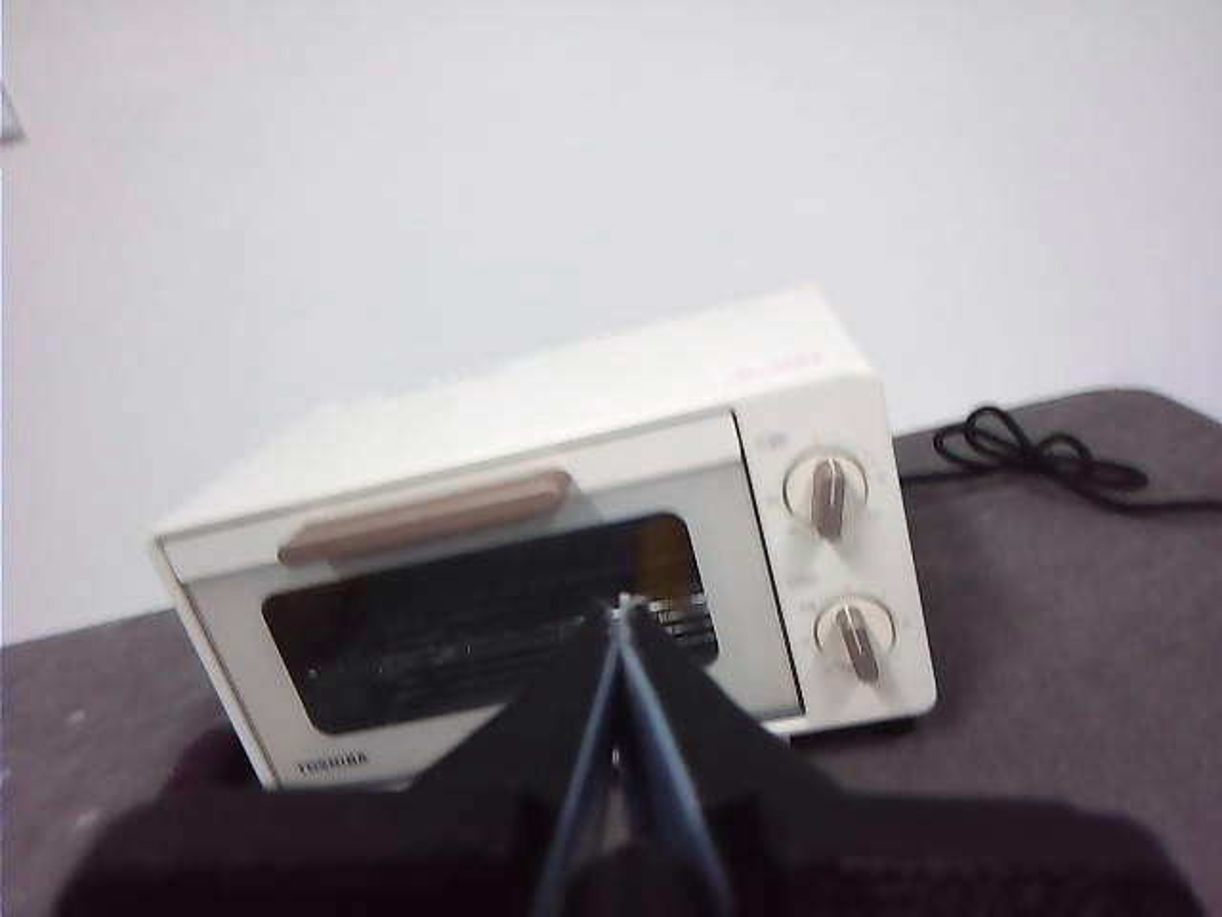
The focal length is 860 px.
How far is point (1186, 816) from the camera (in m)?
0.364
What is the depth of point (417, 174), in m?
0.758
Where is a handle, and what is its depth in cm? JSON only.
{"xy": [482, 507], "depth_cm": 37.8}
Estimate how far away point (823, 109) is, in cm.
74.2
